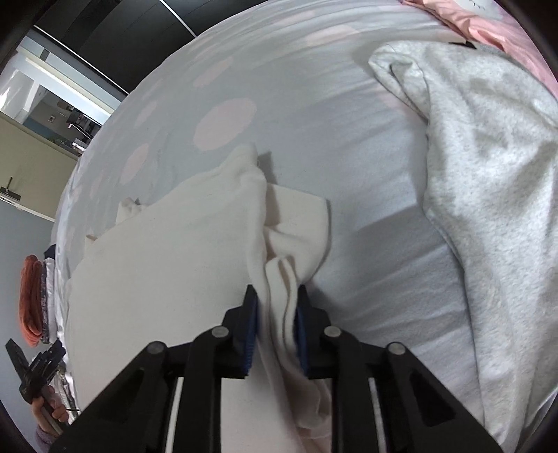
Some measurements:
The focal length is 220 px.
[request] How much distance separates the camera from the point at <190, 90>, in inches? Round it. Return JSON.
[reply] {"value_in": 10}
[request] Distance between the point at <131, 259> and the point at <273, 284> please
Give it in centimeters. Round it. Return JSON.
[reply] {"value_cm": 16}
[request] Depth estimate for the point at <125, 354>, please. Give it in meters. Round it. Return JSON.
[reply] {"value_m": 0.16}
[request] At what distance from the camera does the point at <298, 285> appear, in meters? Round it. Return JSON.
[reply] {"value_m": 0.11}
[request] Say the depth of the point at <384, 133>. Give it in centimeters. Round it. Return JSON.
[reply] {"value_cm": 12}
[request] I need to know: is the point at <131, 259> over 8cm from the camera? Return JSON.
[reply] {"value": true}
